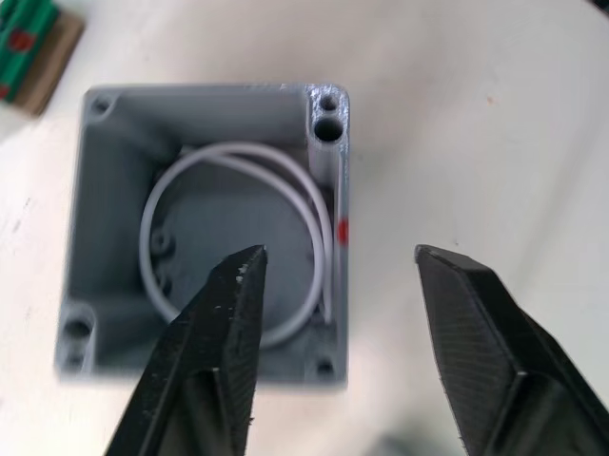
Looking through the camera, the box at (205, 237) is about 12 centimetres away.
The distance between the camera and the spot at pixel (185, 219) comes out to 12 centimetres.
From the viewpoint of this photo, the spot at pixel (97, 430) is 13 centimetres away.
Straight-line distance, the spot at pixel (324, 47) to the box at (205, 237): 9 centimetres.
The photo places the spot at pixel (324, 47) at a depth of 15 centimetres.
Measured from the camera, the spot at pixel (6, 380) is 13 centimetres away.
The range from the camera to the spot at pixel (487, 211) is 14 centimetres.
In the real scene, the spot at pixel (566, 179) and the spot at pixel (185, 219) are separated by 14 centimetres, point to point.
